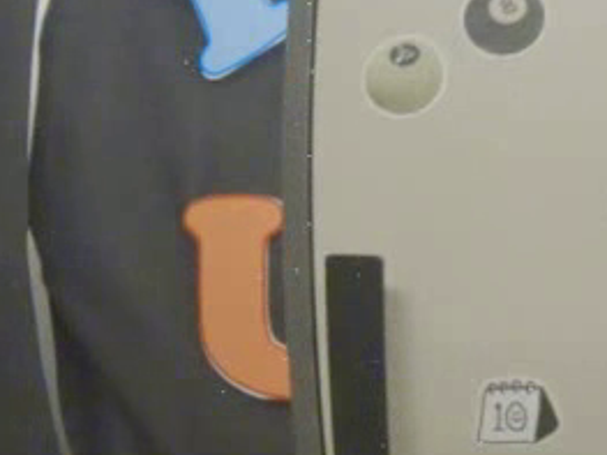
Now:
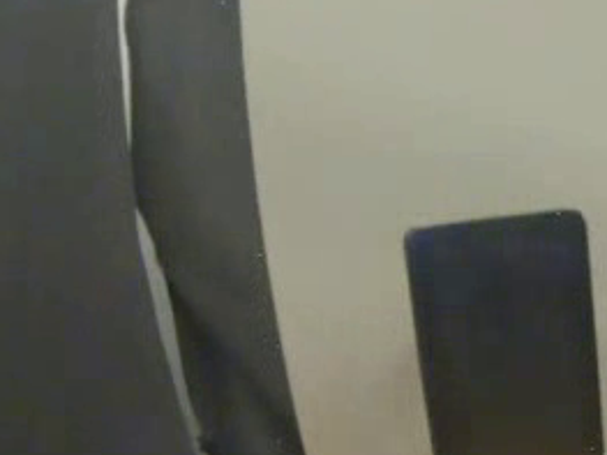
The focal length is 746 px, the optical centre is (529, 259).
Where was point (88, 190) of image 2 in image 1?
out of view
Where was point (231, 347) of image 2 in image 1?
[103, 367]
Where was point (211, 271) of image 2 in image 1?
[91, 292]
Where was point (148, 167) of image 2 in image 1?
[44, 187]
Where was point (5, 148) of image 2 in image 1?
out of view
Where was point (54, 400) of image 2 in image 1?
out of view
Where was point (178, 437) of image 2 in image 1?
[47, 450]
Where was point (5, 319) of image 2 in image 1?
out of view
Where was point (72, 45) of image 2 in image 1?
out of view
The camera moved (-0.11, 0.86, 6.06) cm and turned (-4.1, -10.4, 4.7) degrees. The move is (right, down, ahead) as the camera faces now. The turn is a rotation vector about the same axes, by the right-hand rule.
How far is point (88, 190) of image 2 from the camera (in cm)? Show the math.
In image 1: out of view, so can't triangulate
Depth ~ 92.5 cm
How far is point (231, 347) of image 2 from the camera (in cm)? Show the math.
In image 1: (103, 367)
Lens distortion: too large to triangulate
Depth ~ 101.5 cm
